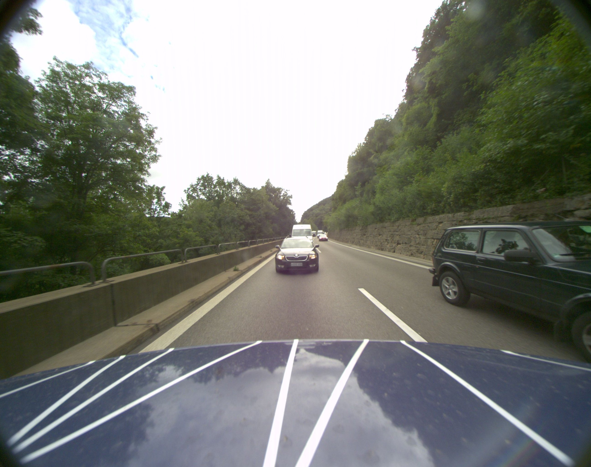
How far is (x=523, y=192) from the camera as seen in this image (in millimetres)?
6528

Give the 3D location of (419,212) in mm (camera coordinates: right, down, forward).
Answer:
(7260, -1391, 12245)

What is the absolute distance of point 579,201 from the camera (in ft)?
16.4

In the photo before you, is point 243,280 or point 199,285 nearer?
point 199,285

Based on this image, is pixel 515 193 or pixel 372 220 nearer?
pixel 515 193

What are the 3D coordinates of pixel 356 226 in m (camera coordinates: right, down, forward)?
(7.63, -1.15, 26.40)

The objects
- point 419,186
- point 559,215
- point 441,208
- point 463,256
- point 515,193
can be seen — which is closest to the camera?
point 463,256

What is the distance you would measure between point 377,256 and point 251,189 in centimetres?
2994

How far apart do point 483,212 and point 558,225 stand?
9.03 feet

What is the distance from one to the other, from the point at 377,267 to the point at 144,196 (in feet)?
38.0

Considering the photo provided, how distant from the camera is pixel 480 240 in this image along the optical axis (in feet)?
14.5

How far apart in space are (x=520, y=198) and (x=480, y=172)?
1.61m

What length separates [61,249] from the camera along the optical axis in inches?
380

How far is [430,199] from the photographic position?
11104 millimetres

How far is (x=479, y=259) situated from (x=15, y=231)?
47.8 ft

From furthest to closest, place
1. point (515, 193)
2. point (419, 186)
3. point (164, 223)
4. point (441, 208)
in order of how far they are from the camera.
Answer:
1. point (164, 223)
2. point (419, 186)
3. point (441, 208)
4. point (515, 193)

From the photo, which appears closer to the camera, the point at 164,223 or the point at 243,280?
the point at 243,280

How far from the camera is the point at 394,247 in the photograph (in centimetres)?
1417

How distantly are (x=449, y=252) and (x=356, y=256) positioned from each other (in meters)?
10.3

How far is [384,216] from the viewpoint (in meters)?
17.4

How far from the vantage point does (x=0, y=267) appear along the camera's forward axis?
662cm

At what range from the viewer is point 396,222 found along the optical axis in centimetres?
1457

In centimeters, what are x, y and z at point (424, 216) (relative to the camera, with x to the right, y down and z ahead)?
(742, -109, 1201)
